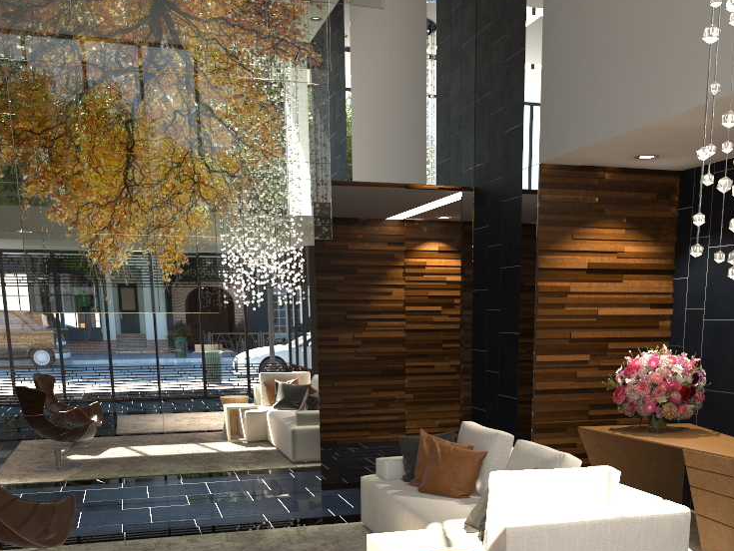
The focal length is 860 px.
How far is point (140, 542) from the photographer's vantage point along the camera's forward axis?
20.2 ft

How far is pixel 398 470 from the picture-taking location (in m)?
6.32

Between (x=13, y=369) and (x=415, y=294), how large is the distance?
17.7 feet

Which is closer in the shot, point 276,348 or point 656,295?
point 656,295

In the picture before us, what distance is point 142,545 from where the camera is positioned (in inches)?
239

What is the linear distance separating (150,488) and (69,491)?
67 centimetres

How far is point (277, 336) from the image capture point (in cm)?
798

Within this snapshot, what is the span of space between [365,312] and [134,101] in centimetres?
494

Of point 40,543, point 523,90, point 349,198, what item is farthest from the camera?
point 349,198

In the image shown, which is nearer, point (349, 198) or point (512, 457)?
point (512, 457)

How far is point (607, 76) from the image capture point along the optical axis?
247 inches

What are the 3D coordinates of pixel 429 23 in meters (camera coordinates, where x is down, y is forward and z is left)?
(-2.14, 8.47, -0.57)

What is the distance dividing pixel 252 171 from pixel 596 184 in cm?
274

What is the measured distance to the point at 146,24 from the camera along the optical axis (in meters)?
6.92

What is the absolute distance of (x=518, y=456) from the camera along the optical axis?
5273 millimetres

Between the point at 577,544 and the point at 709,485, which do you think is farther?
the point at 709,485

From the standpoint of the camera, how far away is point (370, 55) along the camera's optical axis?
27.3 feet

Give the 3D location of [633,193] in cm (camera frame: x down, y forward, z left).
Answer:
(-66, 742, -220)

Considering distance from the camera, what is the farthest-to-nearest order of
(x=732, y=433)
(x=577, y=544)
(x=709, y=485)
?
(x=732, y=433) > (x=709, y=485) > (x=577, y=544)

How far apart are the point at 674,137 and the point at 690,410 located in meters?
1.95

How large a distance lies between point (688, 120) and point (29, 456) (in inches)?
225

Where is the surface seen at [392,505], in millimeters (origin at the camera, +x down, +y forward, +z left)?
(1531, 5714, -167)

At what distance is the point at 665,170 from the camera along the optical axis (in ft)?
24.6
